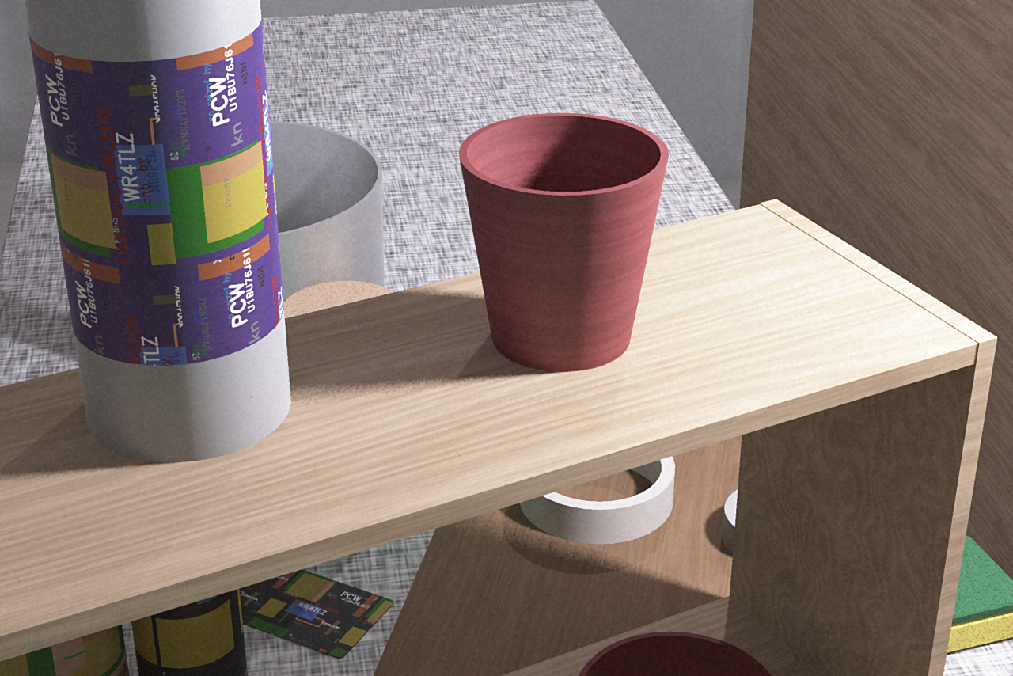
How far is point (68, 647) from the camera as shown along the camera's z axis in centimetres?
77.1

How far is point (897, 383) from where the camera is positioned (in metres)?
0.660

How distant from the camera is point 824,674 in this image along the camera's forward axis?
834 millimetres

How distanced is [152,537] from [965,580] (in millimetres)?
490

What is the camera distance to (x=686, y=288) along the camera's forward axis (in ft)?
2.345

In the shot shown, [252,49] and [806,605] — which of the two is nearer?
[252,49]

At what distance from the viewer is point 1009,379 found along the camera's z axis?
51.21 inches

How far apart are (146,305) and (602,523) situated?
43.7 cm

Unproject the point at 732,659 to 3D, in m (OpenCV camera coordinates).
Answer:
(0.110, 0.157, 0.818)

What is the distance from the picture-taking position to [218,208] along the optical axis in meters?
0.560

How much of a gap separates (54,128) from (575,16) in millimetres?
1273

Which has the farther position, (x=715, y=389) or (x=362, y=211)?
(x=362, y=211)

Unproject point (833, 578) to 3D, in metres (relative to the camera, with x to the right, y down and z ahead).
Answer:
(0.157, 0.115, 0.807)

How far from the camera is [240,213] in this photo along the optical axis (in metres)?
0.567

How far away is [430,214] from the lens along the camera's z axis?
1345 millimetres

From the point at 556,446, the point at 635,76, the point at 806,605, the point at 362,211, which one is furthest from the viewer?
the point at 635,76

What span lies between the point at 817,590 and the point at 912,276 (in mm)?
710
